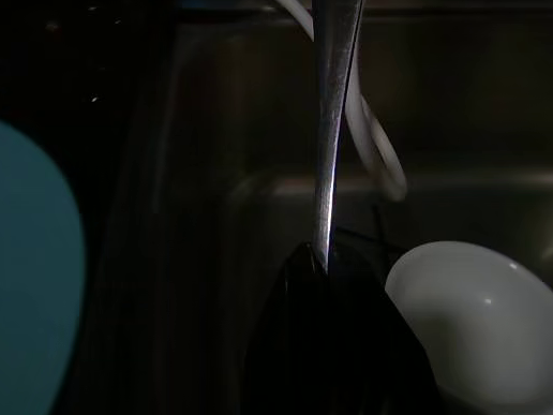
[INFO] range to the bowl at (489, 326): 14.4 in
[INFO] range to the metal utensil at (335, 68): 3.7 in
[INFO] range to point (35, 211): 5.8 in
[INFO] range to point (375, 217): 17.2 in
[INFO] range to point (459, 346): 14.1 in
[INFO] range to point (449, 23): 13.0 in
